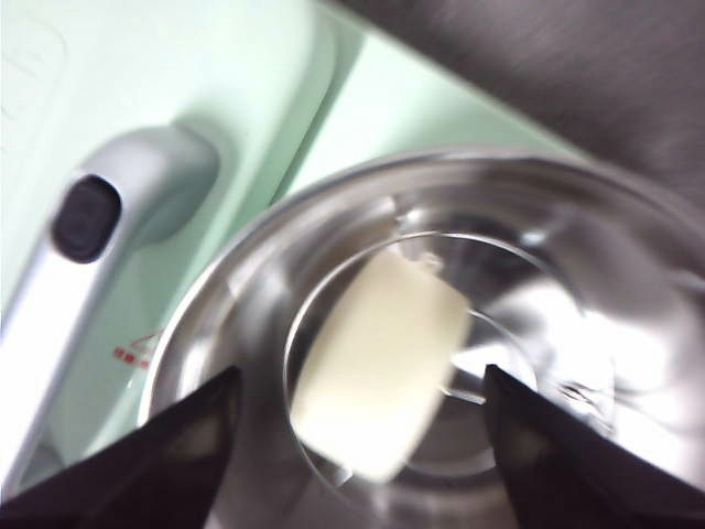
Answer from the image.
(1) Give your best guess for how wide the smooth cream oblong bun is. Don't use digits.
Solution: thirty-seven millimetres
(2) From the image, estimate how long the smooth cream oblong bun really is. Don't use digits.
Solution: sixty-one millimetres
